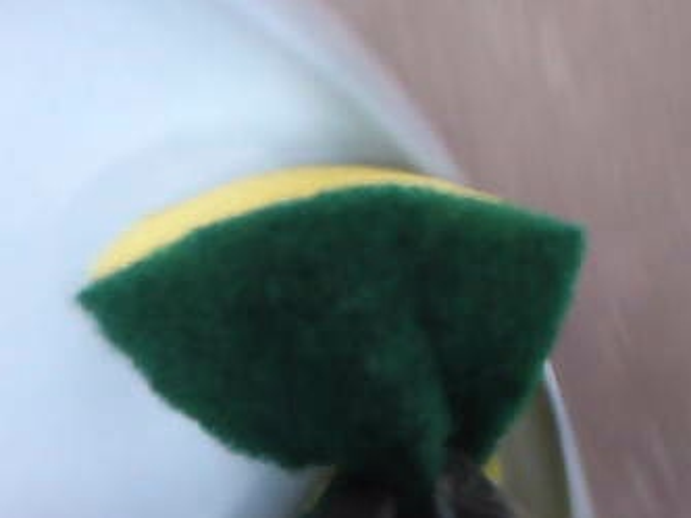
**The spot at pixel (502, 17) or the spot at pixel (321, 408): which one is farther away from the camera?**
spot at pixel (502, 17)

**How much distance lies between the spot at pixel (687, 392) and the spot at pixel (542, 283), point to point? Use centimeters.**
15.3

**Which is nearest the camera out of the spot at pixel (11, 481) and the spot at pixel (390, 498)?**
spot at pixel (390, 498)

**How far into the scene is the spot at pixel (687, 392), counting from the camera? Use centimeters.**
26.5

